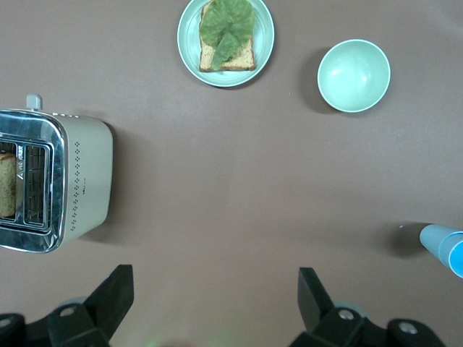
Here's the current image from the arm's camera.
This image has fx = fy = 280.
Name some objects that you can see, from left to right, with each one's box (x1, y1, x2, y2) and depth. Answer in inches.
silver and white toaster: [0, 95, 113, 253], 18.5 in
bread slice: [0, 154, 17, 218], 18.6 in
mint green plate: [177, 0, 275, 87], 23.0 in
bread slice: [199, 0, 255, 72], 22.4 in
green lettuce leaf: [200, 0, 255, 70], 22.0 in
mint green bowl: [318, 39, 391, 113], 22.4 in
blue cup: [420, 225, 463, 278], 20.4 in

